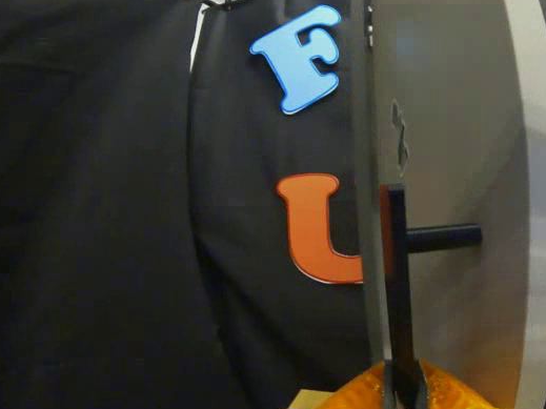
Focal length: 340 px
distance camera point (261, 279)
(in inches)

34.5

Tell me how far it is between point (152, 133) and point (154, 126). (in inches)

0.8

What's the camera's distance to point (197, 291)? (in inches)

35.0

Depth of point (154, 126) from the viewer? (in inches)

32.8

